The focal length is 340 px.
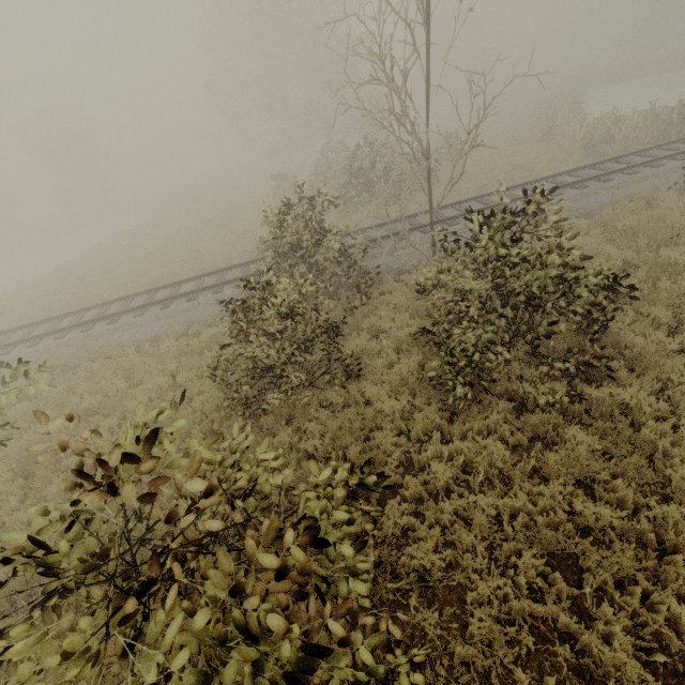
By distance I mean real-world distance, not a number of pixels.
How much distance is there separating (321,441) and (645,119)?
69.4 feet

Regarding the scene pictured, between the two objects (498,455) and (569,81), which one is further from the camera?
(569,81)

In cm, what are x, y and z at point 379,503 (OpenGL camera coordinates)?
(61, -264, -562)

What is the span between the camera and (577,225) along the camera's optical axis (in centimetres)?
1147

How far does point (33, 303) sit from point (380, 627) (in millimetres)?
22232

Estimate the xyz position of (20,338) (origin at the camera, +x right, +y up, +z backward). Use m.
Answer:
(-11.91, 0.14, -12.68)

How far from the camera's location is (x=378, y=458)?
5730mm

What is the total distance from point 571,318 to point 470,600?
189 inches

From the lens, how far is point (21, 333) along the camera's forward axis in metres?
13.8

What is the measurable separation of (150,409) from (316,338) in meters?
5.00

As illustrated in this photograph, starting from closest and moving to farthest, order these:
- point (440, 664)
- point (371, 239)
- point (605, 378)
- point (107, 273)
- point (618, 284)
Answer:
point (440, 664) → point (618, 284) → point (605, 378) → point (371, 239) → point (107, 273)

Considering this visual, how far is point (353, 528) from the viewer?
296cm

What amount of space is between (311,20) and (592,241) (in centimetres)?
3005

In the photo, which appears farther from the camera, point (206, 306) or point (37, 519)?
point (206, 306)

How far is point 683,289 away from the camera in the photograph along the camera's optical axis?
7227mm

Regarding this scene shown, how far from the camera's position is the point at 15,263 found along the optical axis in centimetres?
3155

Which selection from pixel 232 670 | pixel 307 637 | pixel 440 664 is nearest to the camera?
pixel 232 670

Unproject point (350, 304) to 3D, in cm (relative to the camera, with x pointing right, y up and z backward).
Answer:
(24, 113, -1020)

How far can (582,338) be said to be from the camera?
6.85 meters

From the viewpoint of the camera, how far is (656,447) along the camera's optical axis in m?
5.23

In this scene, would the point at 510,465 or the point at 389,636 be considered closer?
the point at 389,636
